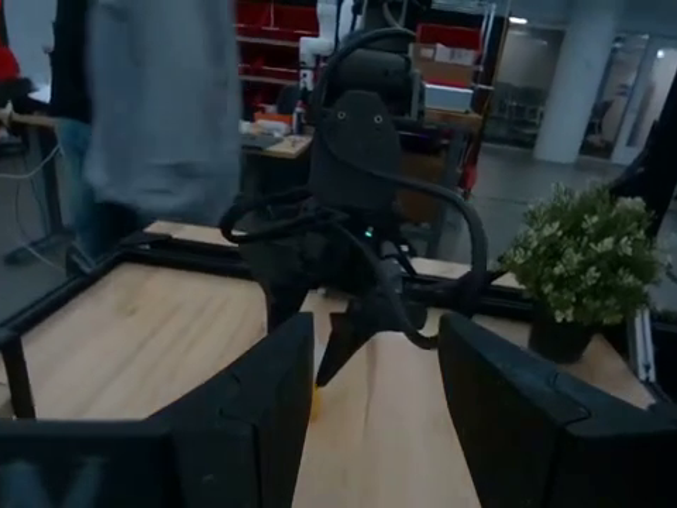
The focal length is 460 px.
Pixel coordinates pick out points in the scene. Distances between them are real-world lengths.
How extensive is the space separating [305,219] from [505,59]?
17.182 feet

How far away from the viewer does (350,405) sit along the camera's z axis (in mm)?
461

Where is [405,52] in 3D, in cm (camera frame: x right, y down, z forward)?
(5.5, -16.4, 37.3)

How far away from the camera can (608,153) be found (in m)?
4.98

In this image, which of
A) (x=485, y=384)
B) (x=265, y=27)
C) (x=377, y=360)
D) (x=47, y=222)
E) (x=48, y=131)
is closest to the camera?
(x=485, y=384)

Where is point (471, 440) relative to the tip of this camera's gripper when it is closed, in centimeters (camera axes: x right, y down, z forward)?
(1.4, 1.6, -2.2)

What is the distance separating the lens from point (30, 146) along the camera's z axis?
8.088 ft

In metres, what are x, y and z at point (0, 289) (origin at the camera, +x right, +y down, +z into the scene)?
(-1.604, 0.171, 2.161)

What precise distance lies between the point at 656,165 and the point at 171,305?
64.0 centimetres

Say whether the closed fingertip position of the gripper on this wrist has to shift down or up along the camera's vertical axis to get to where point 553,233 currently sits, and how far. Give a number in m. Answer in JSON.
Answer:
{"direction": "up", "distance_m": 0.043}

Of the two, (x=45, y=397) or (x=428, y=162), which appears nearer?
(x=45, y=397)

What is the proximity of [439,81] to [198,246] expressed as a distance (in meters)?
2.77

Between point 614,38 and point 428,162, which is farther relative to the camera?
point 614,38

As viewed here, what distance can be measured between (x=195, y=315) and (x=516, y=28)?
17.032 feet

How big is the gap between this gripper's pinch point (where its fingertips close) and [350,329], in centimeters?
24.4

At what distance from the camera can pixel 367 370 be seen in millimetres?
519

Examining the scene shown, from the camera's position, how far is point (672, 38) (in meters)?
4.62

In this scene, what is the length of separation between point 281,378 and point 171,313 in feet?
1.82

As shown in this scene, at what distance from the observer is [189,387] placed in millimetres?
460

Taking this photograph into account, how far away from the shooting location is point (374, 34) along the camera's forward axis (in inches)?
14.43

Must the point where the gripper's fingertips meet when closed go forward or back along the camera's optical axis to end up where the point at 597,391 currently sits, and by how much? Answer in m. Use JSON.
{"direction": "back", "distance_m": 0.042}

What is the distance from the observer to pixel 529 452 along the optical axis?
0.07m

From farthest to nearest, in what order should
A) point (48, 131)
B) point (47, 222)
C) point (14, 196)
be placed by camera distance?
1. point (14, 196)
2. point (47, 222)
3. point (48, 131)

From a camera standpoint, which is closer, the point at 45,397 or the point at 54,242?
the point at 45,397

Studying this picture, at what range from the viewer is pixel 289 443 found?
0.08m

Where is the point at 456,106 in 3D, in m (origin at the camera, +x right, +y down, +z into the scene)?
(0.627, -0.784, 2.425)

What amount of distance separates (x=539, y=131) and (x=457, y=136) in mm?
2976
